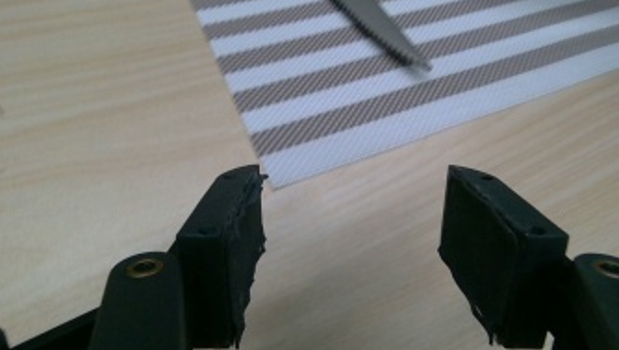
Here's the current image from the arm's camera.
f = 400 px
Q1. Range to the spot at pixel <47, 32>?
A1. 7.1 inches

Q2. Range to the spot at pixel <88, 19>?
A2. 7.3 inches

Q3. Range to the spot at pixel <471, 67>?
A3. 7.3 inches

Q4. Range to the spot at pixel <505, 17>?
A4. 8.2 inches

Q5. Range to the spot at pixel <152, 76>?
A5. 6.7 inches

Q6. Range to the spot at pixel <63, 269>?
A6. 4.9 inches

